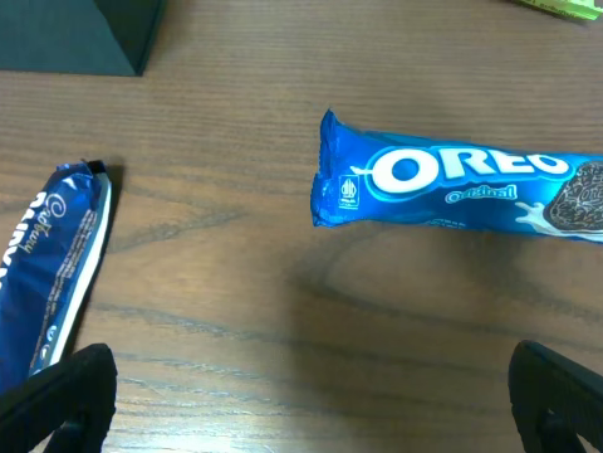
When the Oreo roll is moved to the dark blue bar, does it go right or left in the photo?
Answer: Left
In the frame, which way do you look from the Oreo roll to find the dark blue bar: down or up?
Answer: Down
Would advancing the gripper 200 mm along its pointing direction leave the fingertips short of the point level with the Oreo roll? Yes or no?
Answer: No
Would the gripper fingertips undershoot the dark blue bar given a forward move of 40 mm? Yes or no?
Answer: Yes
